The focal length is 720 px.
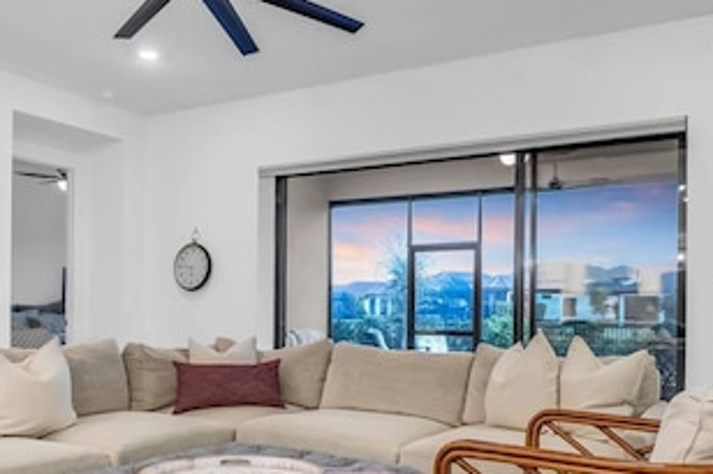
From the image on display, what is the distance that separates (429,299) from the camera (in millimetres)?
6546

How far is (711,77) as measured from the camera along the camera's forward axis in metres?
4.57

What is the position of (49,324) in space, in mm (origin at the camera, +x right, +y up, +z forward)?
(-3112, -910, 7285)

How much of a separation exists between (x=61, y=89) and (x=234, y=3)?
98.6 inches

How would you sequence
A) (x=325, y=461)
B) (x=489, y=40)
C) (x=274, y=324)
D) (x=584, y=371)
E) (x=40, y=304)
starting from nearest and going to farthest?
(x=325, y=461) → (x=584, y=371) → (x=489, y=40) → (x=274, y=324) → (x=40, y=304)

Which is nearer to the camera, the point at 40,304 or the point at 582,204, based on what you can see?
the point at 582,204

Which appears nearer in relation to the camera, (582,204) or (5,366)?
(5,366)

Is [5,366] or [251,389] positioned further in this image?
[251,389]

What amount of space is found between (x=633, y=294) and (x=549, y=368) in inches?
66.6

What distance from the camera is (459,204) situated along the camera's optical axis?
6492 millimetres

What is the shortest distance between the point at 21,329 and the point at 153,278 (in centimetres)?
148

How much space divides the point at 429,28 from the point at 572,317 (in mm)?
2242

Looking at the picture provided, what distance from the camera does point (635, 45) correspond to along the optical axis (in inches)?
189

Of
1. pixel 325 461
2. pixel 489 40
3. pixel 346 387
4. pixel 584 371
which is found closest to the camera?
pixel 325 461

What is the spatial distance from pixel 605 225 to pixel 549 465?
11.9 ft

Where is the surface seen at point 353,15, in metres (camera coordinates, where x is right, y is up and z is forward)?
(-0.02, 1.36, 4.64)

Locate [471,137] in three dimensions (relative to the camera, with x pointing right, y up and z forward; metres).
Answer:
(0.83, 0.71, 5.35)

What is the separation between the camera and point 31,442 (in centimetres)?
309

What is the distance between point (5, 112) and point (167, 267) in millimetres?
1890

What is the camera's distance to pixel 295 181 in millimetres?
6722

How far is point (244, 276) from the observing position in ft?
20.7

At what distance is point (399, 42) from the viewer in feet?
16.8

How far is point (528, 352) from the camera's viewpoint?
3.70 meters
